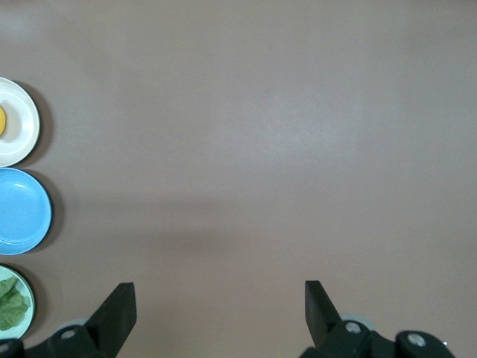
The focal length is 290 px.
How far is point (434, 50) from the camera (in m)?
0.621
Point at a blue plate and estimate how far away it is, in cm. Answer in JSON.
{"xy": [22, 210], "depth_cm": 66.0}
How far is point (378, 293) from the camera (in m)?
0.666
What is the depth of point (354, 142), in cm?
64.1
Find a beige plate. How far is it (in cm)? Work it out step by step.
Pixel: (19, 123)
Endpoints: (20, 86), (20, 160)
Size in the image = 160 - 86 = 74 px
Real size: about 16.2 cm
Distance from the camera = focal length * real size / size in the image = 290 * 16.2 / 74 = 63.5 cm
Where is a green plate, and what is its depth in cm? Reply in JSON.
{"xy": [27, 287], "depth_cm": 65.5}
